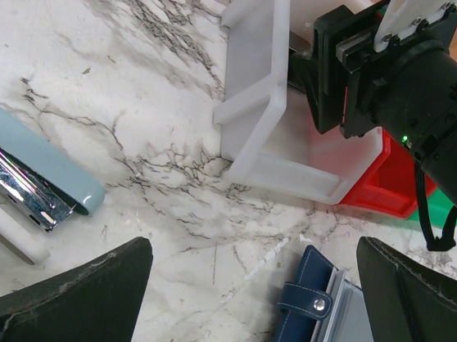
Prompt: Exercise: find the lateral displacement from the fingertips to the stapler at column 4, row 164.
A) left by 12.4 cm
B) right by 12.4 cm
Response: A

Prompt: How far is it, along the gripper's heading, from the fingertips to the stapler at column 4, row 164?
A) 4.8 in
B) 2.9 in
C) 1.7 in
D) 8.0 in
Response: C

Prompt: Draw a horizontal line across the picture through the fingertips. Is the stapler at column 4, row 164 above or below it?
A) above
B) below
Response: A

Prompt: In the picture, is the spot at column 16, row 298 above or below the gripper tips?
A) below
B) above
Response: A

